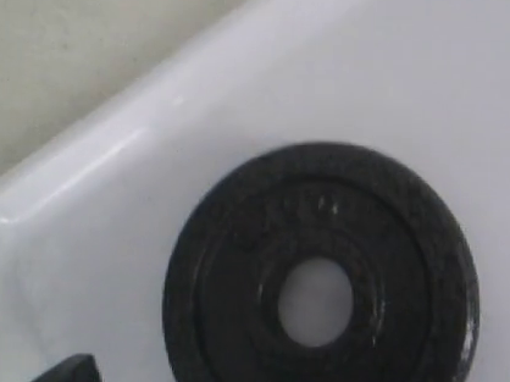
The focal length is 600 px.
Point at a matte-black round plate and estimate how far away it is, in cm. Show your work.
Location: (232, 316)
Opposite edges: (162, 311), (478, 311)
Size in pixels = 478 - 162 = 316 px
True size ≈ 9.0 cm
Distance = focal length · true size / size in pixels = 600 · 9.0 / 316 = 17.1 cm
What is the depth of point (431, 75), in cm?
19.0
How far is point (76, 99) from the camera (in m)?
0.222
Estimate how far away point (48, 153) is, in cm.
20.2
